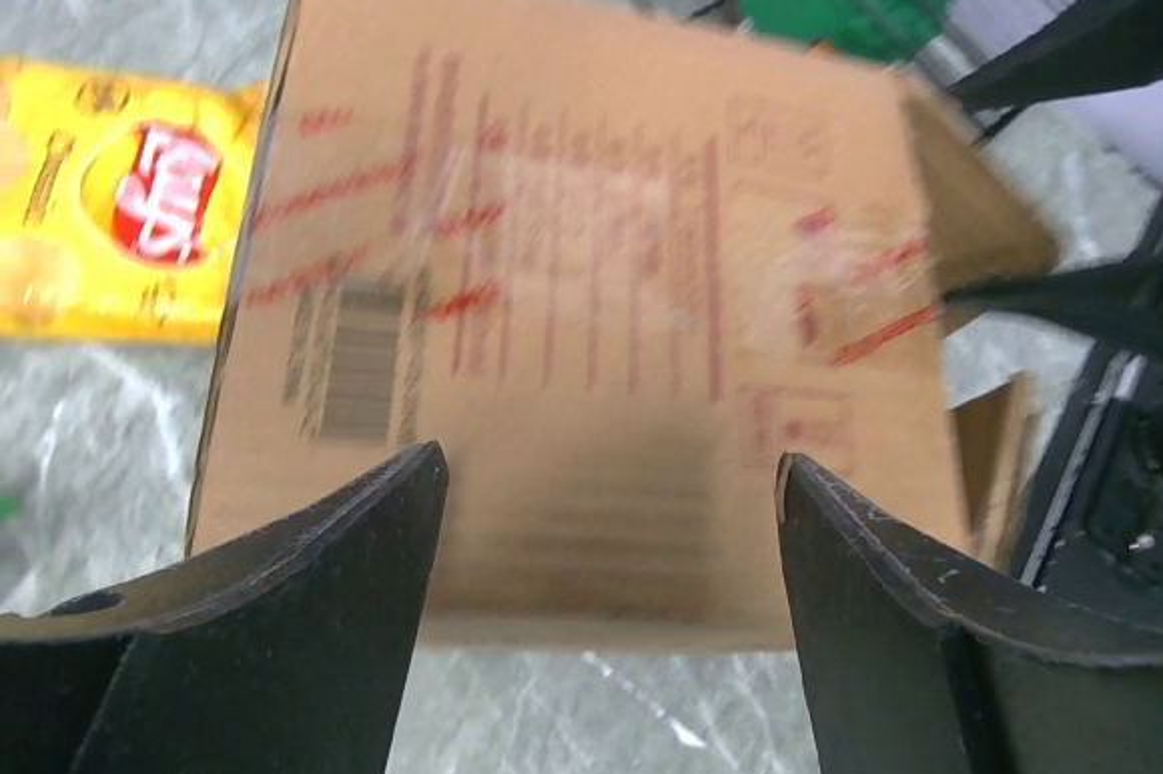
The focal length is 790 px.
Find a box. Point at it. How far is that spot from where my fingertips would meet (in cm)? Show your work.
Where the fingertips would meet: pixel (607, 467), depth: about 14.9 cm
Box: pixel (608, 249), depth: about 19.9 cm
Forward = object depth - fingertip depth = 19.9 - 14.9 = 5.0 cm
Right of the fingertips: about -0.2 cm
Down from the fingertips: about -4.9 cm
Straight-line distance = sqrt(forward^2 + right^2 + down^2) = sqrt(5.0^2 + (-0.2)^2 + (-4.9)^2) = 7.0 cm
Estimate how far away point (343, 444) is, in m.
0.166
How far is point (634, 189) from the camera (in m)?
0.207
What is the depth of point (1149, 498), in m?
0.546
